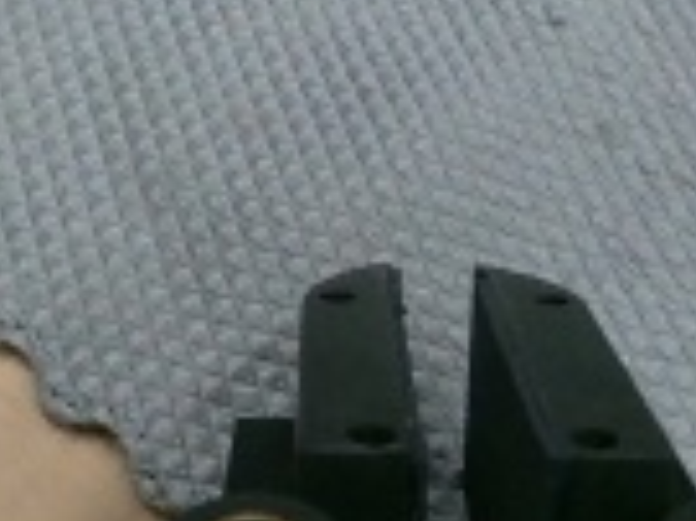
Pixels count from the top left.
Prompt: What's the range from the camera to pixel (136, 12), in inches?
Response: 5.0 inches

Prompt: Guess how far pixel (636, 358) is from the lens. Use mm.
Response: 112 millimeters

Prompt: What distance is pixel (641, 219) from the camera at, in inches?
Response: 4.9 inches

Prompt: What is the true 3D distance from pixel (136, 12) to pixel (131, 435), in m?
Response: 0.053 meters

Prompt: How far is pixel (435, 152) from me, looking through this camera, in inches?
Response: 4.9 inches

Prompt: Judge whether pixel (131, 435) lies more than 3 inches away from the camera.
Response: yes

